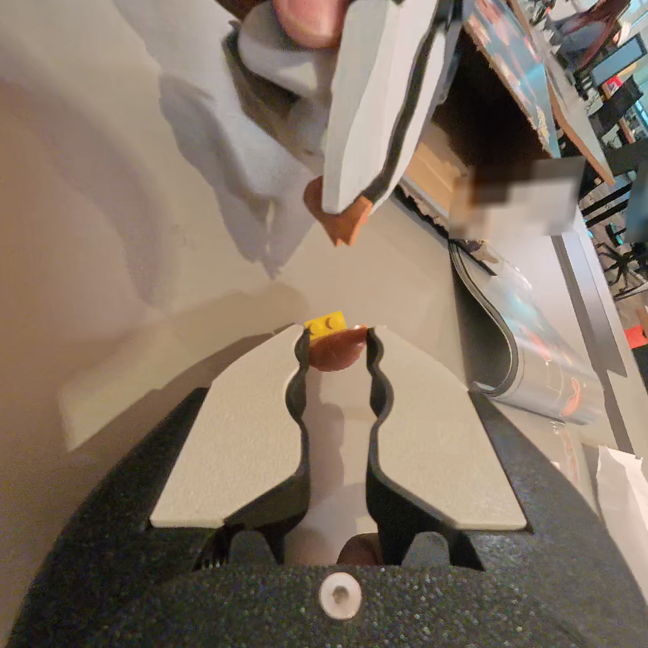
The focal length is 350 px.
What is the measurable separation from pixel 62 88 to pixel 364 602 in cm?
20.6

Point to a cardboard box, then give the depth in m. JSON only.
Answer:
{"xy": [486, 120], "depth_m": 0.458}

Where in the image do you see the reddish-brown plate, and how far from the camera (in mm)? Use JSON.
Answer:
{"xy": [344, 225], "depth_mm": 132}

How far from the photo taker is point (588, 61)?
2610 millimetres

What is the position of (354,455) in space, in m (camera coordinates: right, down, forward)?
(0.015, 0.065, 0.162)

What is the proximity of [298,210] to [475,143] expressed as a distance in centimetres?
32.1

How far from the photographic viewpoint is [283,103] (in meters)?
0.224

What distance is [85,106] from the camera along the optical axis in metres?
0.159

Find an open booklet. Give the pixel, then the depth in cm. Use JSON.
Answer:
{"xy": [544, 353], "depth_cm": 23.8}

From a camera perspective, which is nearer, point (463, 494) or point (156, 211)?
point (463, 494)

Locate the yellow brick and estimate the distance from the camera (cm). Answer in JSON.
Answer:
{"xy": [325, 325], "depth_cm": 14.5}

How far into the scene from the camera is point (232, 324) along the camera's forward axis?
15.5 cm

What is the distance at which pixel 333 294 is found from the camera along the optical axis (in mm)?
197

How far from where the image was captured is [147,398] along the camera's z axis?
0.124 m

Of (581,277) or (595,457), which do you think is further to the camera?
(581,277)

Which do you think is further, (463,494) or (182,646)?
(463,494)

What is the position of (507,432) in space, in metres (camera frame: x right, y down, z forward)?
(0.044, 0.026, 0.078)

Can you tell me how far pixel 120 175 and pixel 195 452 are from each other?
131 mm

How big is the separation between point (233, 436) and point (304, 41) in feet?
0.389

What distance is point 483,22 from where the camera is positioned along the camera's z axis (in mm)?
311

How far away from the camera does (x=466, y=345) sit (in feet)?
0.834
